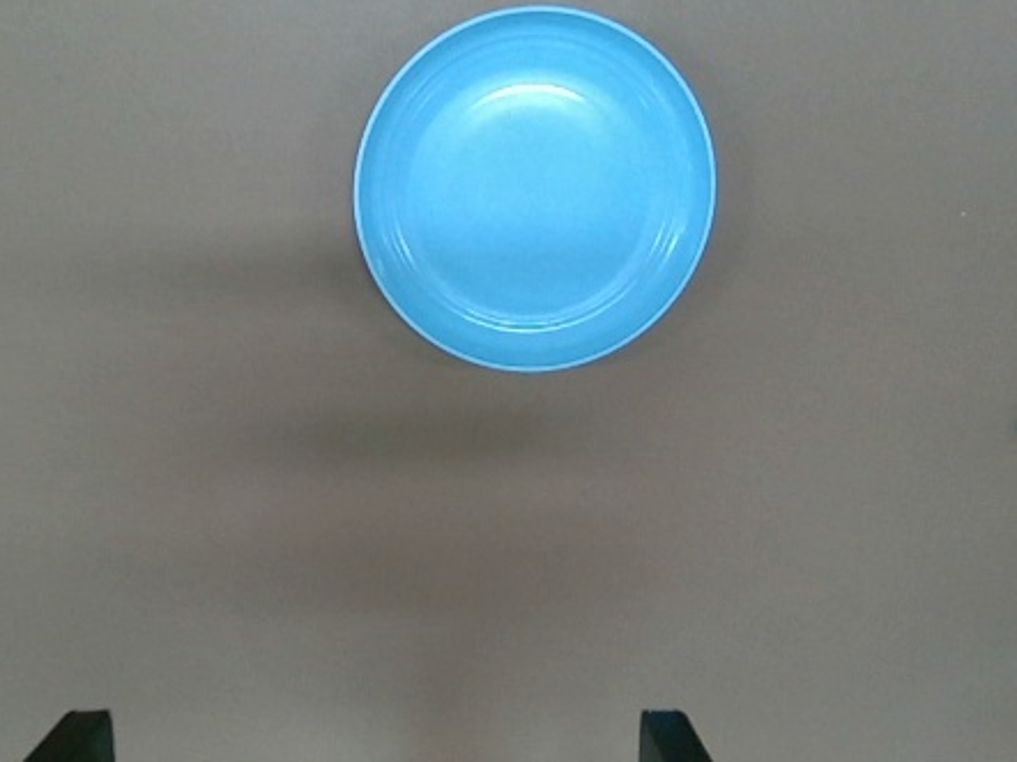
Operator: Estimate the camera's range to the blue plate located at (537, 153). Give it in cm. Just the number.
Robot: 49.6
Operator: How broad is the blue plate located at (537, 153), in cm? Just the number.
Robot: 19.5
